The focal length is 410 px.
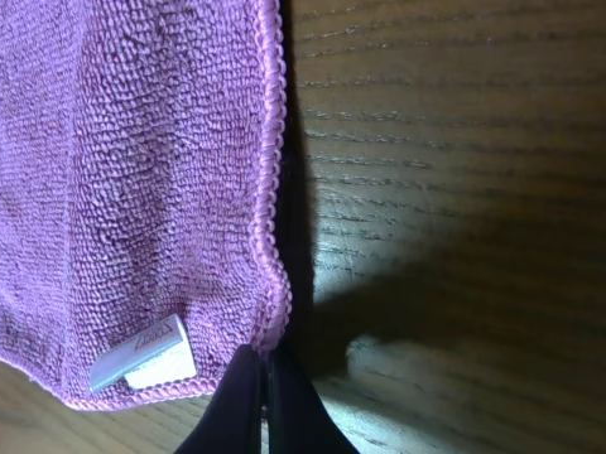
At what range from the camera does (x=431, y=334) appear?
7.8cm

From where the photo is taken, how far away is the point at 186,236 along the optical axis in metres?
0.095

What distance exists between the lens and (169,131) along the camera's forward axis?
0.296 ft

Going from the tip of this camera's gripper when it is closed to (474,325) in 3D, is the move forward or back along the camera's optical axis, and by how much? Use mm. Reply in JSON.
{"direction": "back", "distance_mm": 20}

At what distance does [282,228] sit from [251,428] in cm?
3.8

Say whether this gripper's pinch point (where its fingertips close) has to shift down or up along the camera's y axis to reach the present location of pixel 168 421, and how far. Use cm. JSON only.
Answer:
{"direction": "down", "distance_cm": 2.5}

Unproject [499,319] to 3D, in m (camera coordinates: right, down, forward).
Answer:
(0.033, 0.016, 0.073)

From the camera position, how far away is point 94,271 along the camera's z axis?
0.103 meters

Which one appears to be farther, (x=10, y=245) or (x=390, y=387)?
(x=10, y=245)

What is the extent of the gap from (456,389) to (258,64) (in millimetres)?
71

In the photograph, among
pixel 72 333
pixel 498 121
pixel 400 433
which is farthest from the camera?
pixel 72 333

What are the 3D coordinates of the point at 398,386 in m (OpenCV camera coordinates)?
(0.019, 0.032, 0.084)

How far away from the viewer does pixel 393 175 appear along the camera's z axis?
0.073 metres

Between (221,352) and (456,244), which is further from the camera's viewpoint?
(221,352)

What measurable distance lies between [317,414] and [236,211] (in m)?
0.043

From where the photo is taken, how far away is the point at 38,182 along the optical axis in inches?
4.55

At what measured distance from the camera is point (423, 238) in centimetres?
7.4

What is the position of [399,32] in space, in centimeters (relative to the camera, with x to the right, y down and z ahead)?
(1.5, -3.1, 6.7)

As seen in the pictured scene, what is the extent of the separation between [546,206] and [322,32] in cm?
4.6

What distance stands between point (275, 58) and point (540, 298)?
6.1cm

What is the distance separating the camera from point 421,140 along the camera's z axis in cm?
7.0

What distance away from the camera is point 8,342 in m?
0.136

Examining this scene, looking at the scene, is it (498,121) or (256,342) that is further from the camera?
(256,342)

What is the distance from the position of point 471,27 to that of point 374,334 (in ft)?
0.184

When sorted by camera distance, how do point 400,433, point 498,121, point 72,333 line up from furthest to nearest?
point 72,333 > point 400,433 > point 498,121

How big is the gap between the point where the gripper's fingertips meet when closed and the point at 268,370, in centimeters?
1.3

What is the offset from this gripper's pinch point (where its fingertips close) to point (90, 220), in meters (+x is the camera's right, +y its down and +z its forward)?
(-0.044, -0.036, 0.006)
